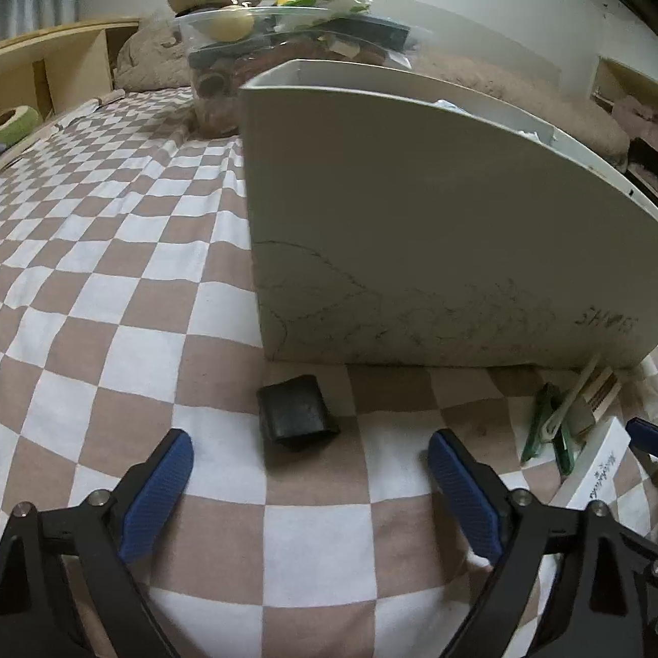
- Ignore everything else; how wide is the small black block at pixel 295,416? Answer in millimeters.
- 24 mm
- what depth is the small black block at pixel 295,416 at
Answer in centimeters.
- 10.5 cm
